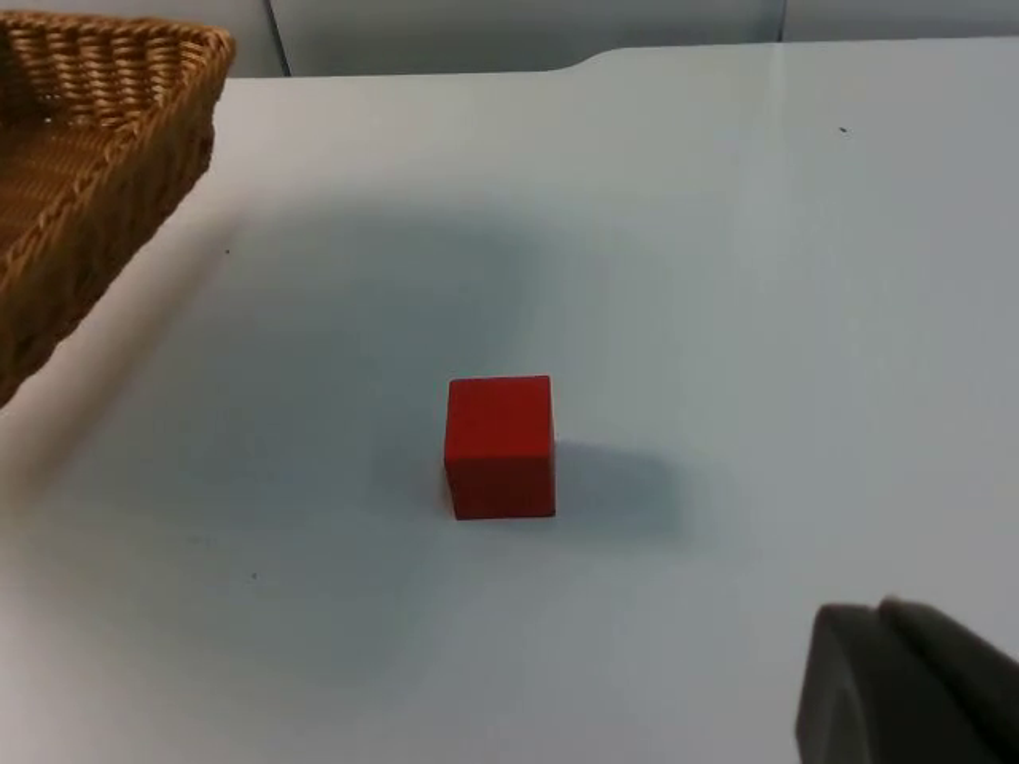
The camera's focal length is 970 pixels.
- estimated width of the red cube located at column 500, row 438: 5.0 cm
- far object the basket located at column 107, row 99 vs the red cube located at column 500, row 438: The basket
